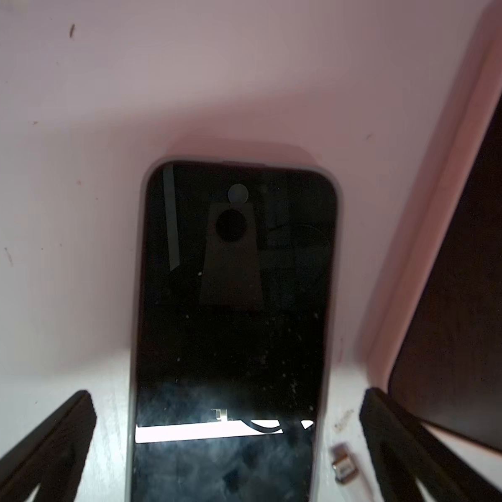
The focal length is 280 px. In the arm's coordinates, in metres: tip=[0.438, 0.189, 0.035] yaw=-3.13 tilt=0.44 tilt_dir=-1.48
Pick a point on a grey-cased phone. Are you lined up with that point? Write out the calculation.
Grey-cased phone: at (236, 303)
Where the gripper would land: (226, 382)
Offset right in the picture ≈ 0.003 m
Offset up in the picture ≈ 0.029 m
Picture right, in the arm's axes = (cos(yaw), sin(yaw)) = (cos(-3.13), sin(-3.13)) = (-1.000, -0.012)
Picture up, in the arm's axes = (-sin(yaw), cos(yaw)) = (0.012, -1.000)
Move = offset right × picture right + offset up × picture up = 0.003 × (-1.000, -0.012) + 0.029 × (0.012, -1.000) = (-0.003, -0.029) m
Target = tip + move = (0.438, 0.189) + (-0.003, -0.029) = (0.435, 0.160) m
Distance to move = √((-0.003)² + (-0.029)²) = 0.029 m
Lined up (within 0.02 m)? 0.029 ≥ 0.02, so no
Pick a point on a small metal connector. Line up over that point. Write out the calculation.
Small metal connector: at (343, 469)
Where the gripper would land: (226, 382)
Offset right in the picture ≈ 0.051 m
Offset up in the picture ≈ -0.039 m
Picture right, in the arm's axes = (cos(yaw), sin(yaw)) = (cos(-3.13), sin(-3.13)) = (-1.000, -0.012)
Picture up, in the arm's axes = (-sin(yaw), cos(yaw)) = (0.012, -1.000)
Move = offset right × picture right + offset up × picture up = 0.051 × (-1.000, -0.012) + (-0.039) × (0.012, -1.000) = (-0.051, 0.038) m
Target = tip + move = (0.438, 0.189) + (-0.051, 0.038) = (0.387, 0.227) m
Distance to move = √((-0.051)² + 0.038²) = 0.064 m
Already lined up (within 0.02 m)? 0.064 ≥ 0.02, so no
